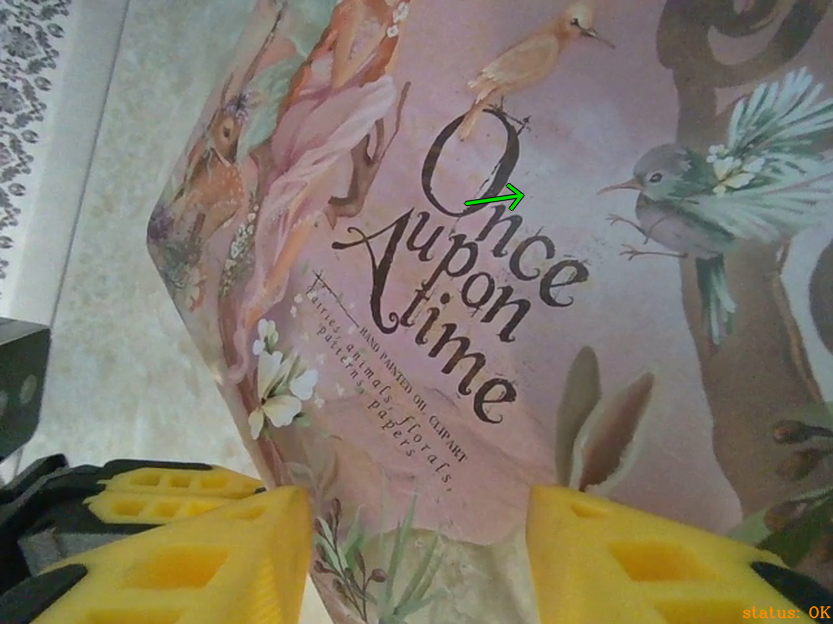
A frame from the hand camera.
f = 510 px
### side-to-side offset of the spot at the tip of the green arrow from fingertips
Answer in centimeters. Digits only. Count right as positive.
+2.2

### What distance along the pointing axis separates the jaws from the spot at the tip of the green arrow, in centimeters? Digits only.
4.2

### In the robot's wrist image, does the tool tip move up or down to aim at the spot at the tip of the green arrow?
up

